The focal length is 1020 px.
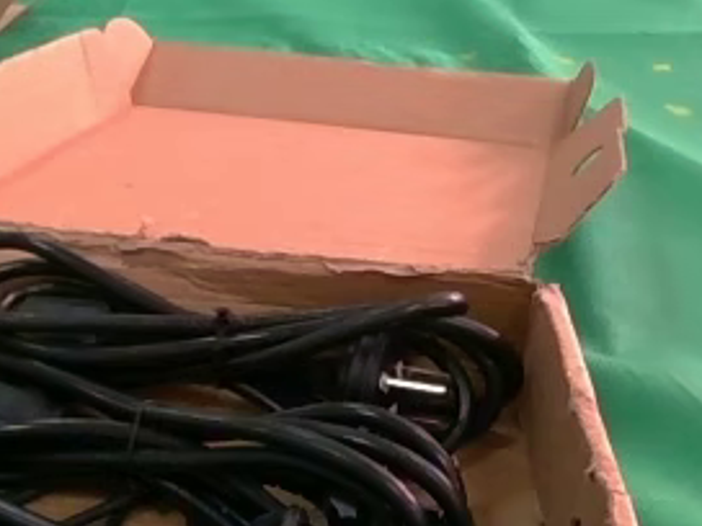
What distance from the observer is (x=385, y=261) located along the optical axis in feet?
1.15

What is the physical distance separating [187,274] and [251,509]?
0.347ft

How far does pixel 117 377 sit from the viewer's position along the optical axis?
33.3 cm

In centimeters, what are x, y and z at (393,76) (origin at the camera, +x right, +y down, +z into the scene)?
(2.2, -9.8, 52.3)

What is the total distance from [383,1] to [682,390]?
38.1 centimetres

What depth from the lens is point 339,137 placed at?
19.83 inches

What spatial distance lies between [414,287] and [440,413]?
1.80 inches

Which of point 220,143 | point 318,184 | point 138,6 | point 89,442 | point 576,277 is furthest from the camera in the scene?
point 138,6

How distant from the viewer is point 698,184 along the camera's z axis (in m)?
0.48

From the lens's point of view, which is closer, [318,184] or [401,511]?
[401,511]

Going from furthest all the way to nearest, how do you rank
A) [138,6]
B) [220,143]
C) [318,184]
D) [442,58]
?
[138,6], [442,58], [220,143], [318,184]

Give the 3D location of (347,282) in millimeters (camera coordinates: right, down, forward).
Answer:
(-1, 6, 352)

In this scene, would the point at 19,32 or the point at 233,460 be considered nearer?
the point at 233,460

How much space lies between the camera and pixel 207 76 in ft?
1.78

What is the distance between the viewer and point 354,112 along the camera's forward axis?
51.9 centimetres

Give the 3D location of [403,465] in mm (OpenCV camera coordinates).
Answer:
(14, 55, 282)

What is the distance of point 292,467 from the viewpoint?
11.28 inches

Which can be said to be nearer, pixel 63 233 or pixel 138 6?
pixel 63 233

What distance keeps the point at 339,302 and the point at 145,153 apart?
17.0cm

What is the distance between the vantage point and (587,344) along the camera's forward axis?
381 millimetres

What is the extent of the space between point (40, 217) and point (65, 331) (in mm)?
91

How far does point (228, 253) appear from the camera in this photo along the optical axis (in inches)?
14.42

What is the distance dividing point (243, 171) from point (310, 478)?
0.21m
